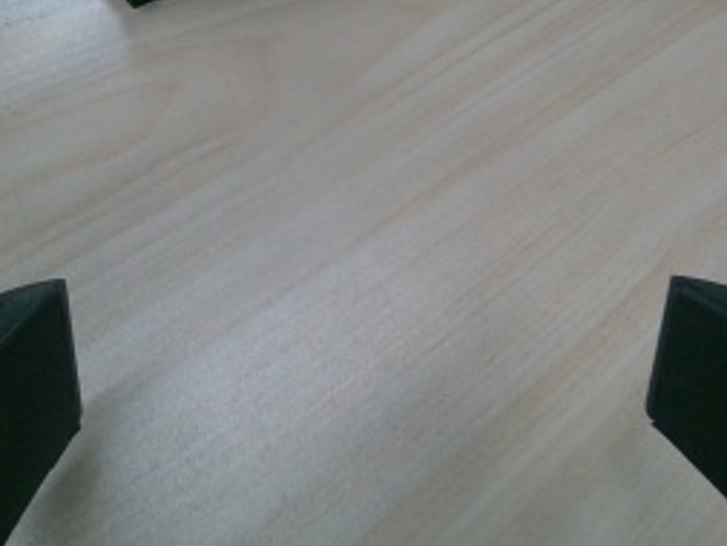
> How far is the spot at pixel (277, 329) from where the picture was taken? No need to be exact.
13 centimeters
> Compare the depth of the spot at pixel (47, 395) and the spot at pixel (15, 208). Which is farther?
The spot at pixel (15, 208)
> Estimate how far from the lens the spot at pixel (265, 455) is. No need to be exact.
11 centimeters
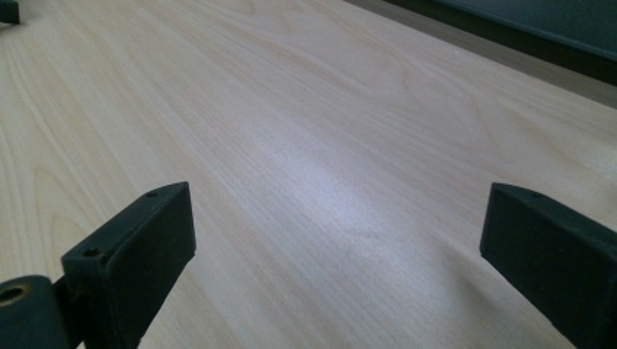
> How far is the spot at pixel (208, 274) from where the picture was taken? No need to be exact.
13 centimeters
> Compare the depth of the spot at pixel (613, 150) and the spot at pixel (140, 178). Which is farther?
The spot at pixel (140, 178)
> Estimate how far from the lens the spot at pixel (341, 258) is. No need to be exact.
12 centimeters
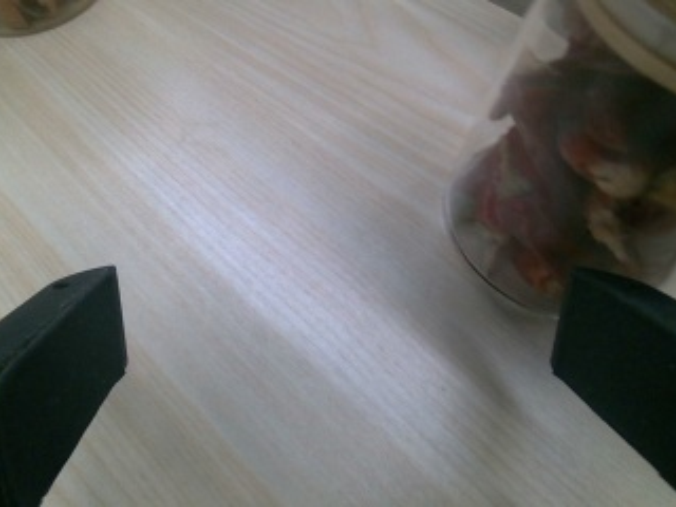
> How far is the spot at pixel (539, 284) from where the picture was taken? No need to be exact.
12 centimeters
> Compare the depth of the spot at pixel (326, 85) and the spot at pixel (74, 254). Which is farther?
The spot at pixel (326, 85)
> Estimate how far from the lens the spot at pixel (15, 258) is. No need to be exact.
12 centimeters
